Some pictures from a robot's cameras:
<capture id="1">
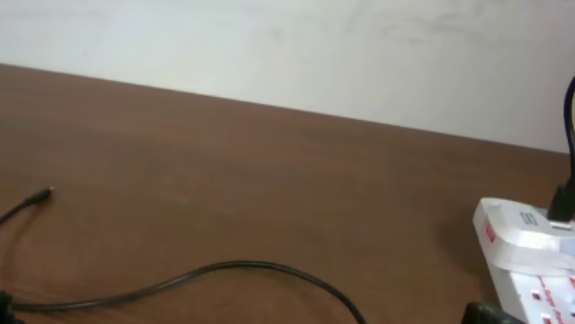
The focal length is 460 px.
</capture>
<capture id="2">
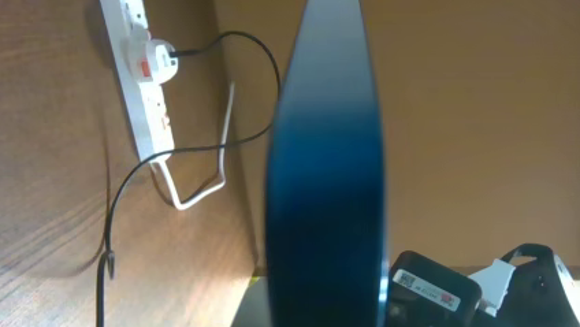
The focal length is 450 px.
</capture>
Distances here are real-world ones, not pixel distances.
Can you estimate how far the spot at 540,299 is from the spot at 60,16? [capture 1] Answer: 62.5cm.
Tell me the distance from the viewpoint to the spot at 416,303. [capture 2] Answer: 19.7cm.
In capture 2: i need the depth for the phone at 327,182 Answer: 5.5cm.
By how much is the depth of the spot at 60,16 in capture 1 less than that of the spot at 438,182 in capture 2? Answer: 32.6cm.
